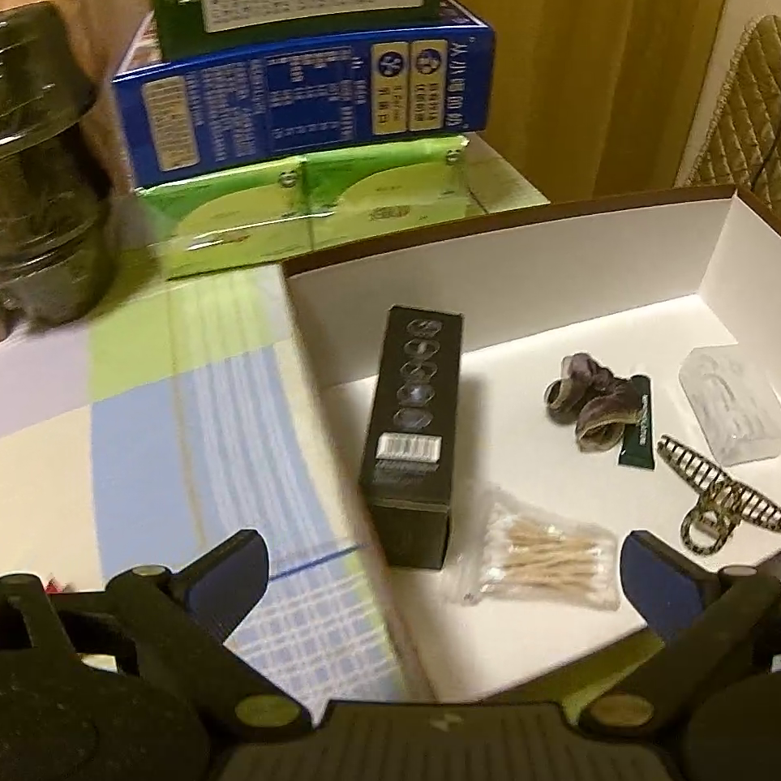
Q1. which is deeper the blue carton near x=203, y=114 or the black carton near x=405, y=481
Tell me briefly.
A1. The blue carton lies farther out.

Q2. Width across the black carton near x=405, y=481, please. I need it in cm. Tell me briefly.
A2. My estimate is 4.1 centimetres.

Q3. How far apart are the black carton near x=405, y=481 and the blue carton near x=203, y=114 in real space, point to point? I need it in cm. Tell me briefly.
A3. roughly 29.4 centimetres

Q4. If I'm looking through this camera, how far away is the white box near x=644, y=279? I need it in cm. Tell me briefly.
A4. It's about 44.0 centimetres away.

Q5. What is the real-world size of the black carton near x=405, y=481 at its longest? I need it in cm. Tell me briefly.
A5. I make the black carton near x=405, y=481 about 14.1 centimetres.

